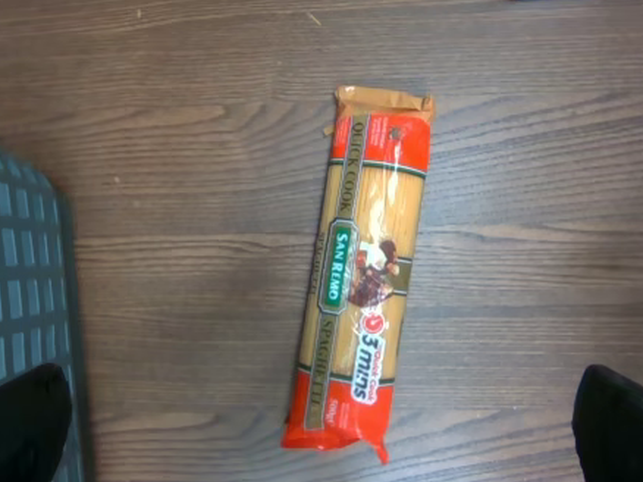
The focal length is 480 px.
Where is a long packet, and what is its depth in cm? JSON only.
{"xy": [366, 241], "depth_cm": 40.2}
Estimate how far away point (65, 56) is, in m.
0.469
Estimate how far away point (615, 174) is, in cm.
43.0
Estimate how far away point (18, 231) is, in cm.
34.6
